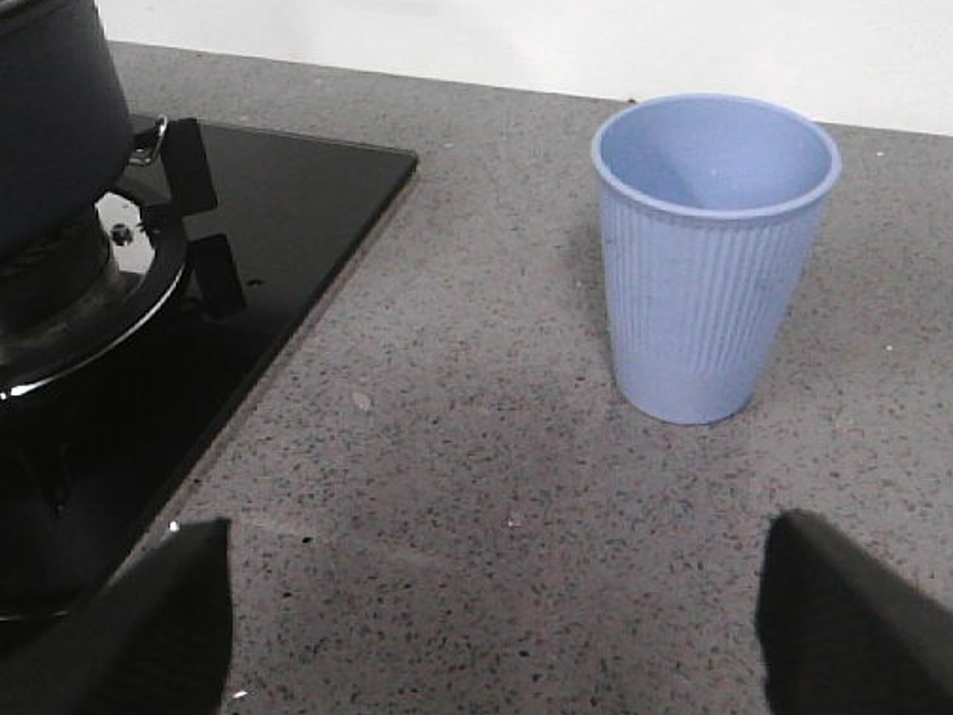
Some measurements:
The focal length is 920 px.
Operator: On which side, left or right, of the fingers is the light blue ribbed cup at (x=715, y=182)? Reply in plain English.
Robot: The lateral correction needed for the light blue ribbed cup is to the right.
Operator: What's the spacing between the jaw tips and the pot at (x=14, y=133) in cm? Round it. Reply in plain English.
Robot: The pot sits 30cm from the gripper's fingertips.
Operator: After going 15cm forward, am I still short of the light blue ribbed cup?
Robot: yes
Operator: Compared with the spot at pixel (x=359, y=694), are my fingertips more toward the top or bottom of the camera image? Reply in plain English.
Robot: The fingertips are nearer the top of the camera image than the spot at pixel (x=359, y=694).
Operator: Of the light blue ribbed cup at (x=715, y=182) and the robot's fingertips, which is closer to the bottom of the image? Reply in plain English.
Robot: The robot's fingertips are closer to the bottom edge than the light blue ribbed cup at (x=715, y=182).
